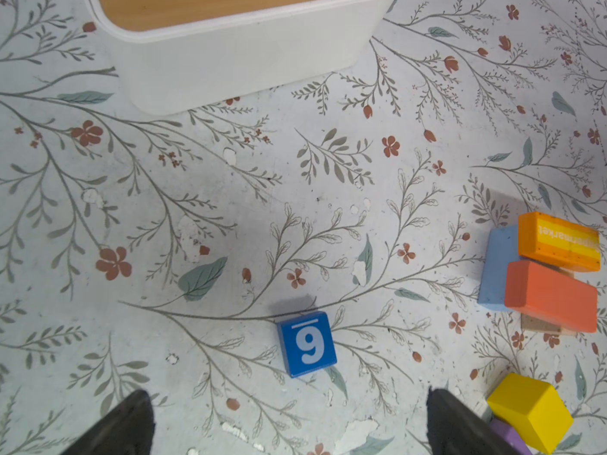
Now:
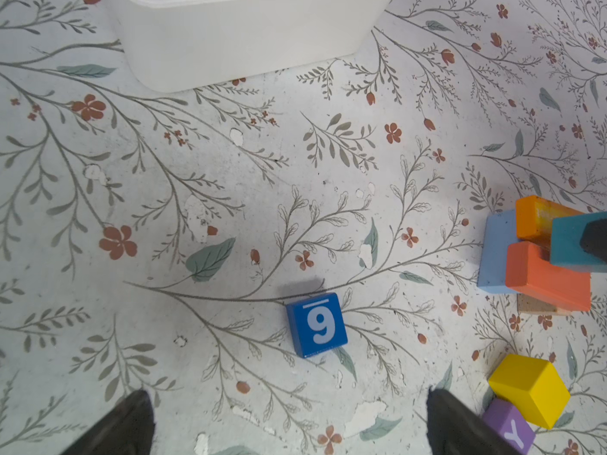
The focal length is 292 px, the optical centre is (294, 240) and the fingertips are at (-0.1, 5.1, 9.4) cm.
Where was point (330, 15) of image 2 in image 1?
[321, 33]
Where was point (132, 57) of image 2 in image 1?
[126, 84]
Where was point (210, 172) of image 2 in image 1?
[203, 192]
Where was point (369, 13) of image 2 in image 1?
[363, 26]
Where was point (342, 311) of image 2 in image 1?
[332, 330]
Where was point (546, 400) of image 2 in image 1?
[546, 425]
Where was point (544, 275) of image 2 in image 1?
[545, 295]
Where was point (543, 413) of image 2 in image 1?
[542, 438]
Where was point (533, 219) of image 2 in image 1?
[535, 237]
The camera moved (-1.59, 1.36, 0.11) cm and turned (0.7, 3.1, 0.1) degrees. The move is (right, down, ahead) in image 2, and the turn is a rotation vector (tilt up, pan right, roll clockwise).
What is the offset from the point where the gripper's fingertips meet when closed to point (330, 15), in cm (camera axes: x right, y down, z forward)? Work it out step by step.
In image 1: (321, 33)
Lens distortion: small
Without the rotation = (321, 33) rotated by (-0.7, -3.1, -0.1) degrees = (305, 39)
Parallax in x = 305 − 330 = -25 px
Pixels from centre = 305 − 294 = 11 px
Depth = (focal length × move right − pixels from centre × move ahead) / parallax = (292 × (-1.59) − 11 × 0.11) / (-25) = (-464.28 − 1.21) / (-25) = -465.49 / (-25) = 18.6 cm
Right of the camera ≈ 2.4 cm
Down from the camera ≈ -13.5 cm
Offset = (right, down, depth) − fingertips = (2.4, -13.5, 18.6) − (-0.1, 5.1, 9.4) = (2.5, -18.6, 9.2) cm
Would the fingertips close on that exact spot? no
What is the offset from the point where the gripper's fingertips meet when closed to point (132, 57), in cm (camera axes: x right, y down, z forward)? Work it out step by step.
In image 1: (126, 84)
Lens distortion: small
Without the rotation = (126, 84) rotated by (-0.7, -3.1, -0.1) degrees = (105, 84)
Parallax in x = 105 − 132 = -27 px
Pixels from centre = 105 − 294 = -189 px
Depth = (focal length × move right − pixels from centre × move ahead) / parallax = (292 × (-1.59) − (-189) × 0.11) / (-27) = (-464.28 − (-20.79)) / (-27) = -443.49 / (-27) = 16.4 cm
Right of the camera ≈ -9.1 cm
Down from the camera ≈ -9.7 cm
Offset = (right, down, depth) − fingertips = (-9.1, -9.7, 16.4) − (-0.1, 5.1, 9.4) = (-9.0, -14.8, 7.0) cm
Would the fingertips close on that exact spot? no
